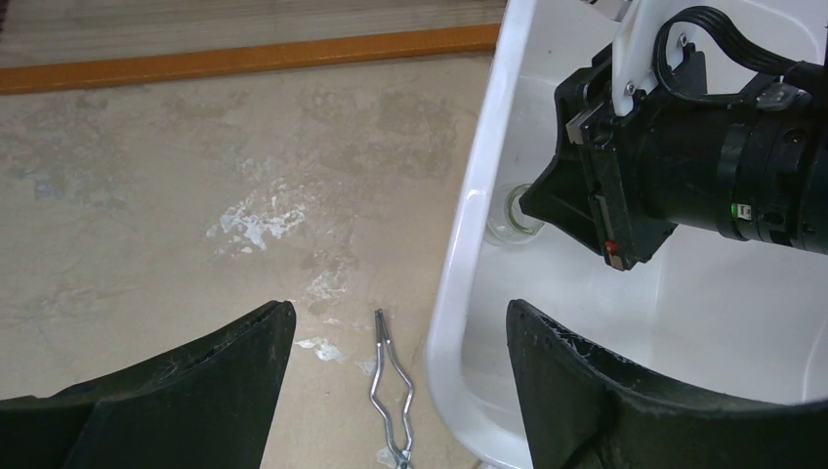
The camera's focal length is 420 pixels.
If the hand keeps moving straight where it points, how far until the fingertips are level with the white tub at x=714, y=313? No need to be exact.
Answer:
It's 9 cm.
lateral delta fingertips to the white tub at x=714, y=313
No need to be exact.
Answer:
From here, 24 cm to the right.
